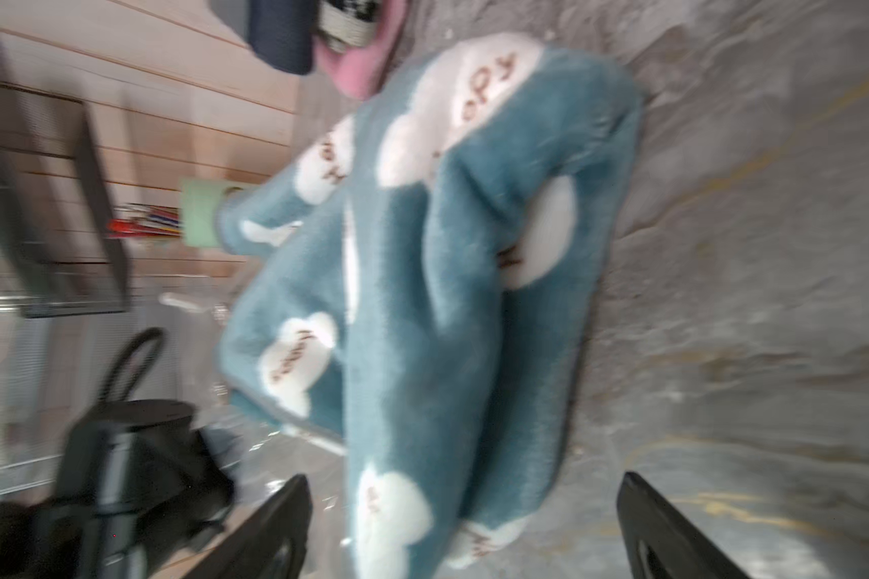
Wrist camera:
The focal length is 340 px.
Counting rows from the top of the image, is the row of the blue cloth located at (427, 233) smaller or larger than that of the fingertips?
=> The row number is smaller for the blue cloth located at (427, 233).
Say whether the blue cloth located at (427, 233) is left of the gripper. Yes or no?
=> yes
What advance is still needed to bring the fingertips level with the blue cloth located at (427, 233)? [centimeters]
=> Still 4.5 cm.
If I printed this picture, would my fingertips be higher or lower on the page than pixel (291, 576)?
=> The fingertips are higher in the picture.
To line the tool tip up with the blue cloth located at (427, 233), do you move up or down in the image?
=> Up in the wrist-cam view.
